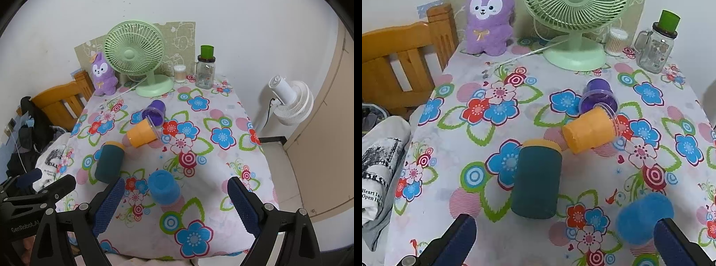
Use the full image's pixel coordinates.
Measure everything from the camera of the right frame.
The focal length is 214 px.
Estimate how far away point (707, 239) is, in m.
0.319
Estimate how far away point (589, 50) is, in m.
0.551
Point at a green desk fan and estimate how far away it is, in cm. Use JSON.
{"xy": [576, 2], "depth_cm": 33.2}
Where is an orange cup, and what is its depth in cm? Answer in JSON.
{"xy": [590, 129], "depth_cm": 35.0}
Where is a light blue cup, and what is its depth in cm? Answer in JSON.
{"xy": [643, 218], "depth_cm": 25.6}
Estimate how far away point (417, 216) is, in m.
0.290
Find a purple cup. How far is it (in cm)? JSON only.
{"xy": [598, 98], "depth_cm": 39.0}
